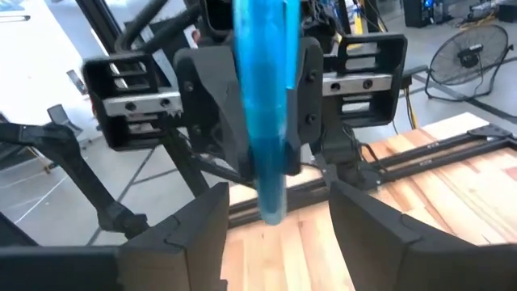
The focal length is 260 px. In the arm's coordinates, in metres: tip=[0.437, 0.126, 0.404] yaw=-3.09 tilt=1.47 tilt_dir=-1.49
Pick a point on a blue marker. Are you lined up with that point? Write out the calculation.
Blue marker: pixel (264, 113)
Spot straight below the gripper: (281, 192)
Offset right in the image ~ 0.007 m (as if seen from straight overhead; perspective puts the point's pixel left of the landing spot)
Offset up in the image ~ -0.021 m (as if seen from straight overhead; perspective puts the point's pixel above the landing spot)
Image right, in the arm's axes = (cos(yaw), sin(yaw)) = (cos(-3.09), sin(-3.09)) = (-0.999, -0.052)
Image up, in the arm's axes = (-sin(yaw), cos(yaw)) = (0.052, -0.999)
Move = offset right * image right + offset up * image up = 0.007 * (-0.999, -0.052) + (-0.021) * (0.052, -0.999) = (-0.008, 0.021) m
Goal = tip + move = (0.437, 0.126) + (-0.008, 0.021) = (0.429, 0.147) m
Distance to move = sqrt((-0.008)**2 + 0.021**2) = 0.022 m
Lined up (within 0.02 m)? 0.022 >= 0.02, so no
